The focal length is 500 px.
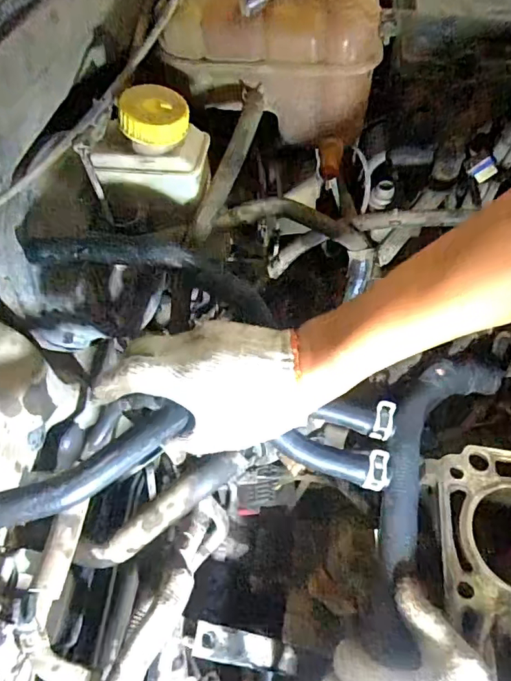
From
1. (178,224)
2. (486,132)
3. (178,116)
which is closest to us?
(178,116)

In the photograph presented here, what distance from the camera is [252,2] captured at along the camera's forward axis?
391 millimetres

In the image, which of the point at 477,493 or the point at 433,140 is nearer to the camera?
the point at 477,493

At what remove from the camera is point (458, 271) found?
0.326 m

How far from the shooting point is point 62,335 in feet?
1.567

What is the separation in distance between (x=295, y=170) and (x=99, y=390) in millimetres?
359

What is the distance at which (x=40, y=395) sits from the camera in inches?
17.02

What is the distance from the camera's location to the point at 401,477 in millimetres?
440

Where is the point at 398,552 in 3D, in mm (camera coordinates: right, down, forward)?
(114, 170, 405)

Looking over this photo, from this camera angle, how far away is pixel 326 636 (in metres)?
0.467

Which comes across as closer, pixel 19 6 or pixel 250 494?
pixel 19 6

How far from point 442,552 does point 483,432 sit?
5.97 inches

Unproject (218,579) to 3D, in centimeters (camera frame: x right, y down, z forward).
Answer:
(-5.2, 33.9, 71.6)

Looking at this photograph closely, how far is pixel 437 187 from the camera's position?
0.532 meters

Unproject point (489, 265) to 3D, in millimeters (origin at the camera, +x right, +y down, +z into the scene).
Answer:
(149, -48, 319)

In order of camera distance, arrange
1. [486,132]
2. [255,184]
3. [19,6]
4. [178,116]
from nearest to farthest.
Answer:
[19,6] → [178,116] → [486,132] → [255,184]

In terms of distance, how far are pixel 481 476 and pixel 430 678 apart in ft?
0.564

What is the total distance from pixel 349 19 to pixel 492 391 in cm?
36.5

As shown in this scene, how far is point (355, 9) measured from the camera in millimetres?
405

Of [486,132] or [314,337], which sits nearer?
[314,337]

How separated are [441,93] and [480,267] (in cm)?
23.2

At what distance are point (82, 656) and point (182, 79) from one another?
66.2 centimetres

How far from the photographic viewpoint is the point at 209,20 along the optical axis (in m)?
0.396
